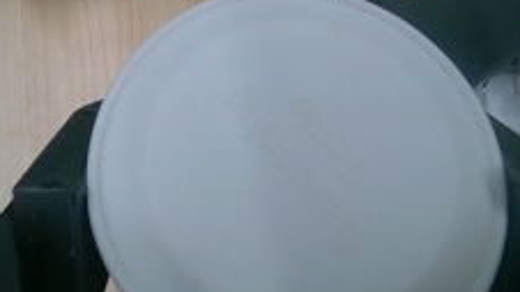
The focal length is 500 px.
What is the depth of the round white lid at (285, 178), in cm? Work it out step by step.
Actual size ≈ 6.1 cm
Edges: (88, 178), (502, 178)
Size in pixels = 502 - 88 = 414 px
Depth = focal length * actual size / size in pixels = 500 * 6.1 / 414 = 7.4 cm
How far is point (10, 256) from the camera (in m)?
0.06
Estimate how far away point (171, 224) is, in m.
0.07
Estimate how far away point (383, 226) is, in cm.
7.2
